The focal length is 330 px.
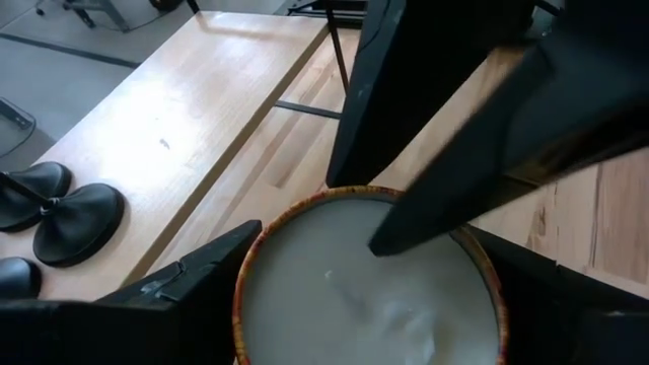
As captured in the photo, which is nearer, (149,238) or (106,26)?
(149,238)

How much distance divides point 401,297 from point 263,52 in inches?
12.06

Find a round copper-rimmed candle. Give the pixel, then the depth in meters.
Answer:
(366, 289), 0.076 meters

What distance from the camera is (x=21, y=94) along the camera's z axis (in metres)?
1.95

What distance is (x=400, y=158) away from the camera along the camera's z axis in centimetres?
39.9

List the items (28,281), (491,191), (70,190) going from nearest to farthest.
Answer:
(491,191) → (28,281) → (70,190)

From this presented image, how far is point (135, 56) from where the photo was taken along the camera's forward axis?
6.413ft

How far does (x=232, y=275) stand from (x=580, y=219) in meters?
0.35

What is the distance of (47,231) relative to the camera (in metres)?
0.23

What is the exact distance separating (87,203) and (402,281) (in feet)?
0.82

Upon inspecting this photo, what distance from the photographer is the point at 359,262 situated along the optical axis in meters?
0.08

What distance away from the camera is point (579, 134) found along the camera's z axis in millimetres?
48

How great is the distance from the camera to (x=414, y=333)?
0.07 metres

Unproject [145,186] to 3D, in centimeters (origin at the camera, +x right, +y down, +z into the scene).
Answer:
(-14.2, 0.0, 25.7)

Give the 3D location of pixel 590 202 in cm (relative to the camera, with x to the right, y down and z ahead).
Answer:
(25.8, 1.6, 31.7)

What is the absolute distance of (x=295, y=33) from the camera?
330mm

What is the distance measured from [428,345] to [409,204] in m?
0.03

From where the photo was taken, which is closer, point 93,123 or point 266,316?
point 266,316
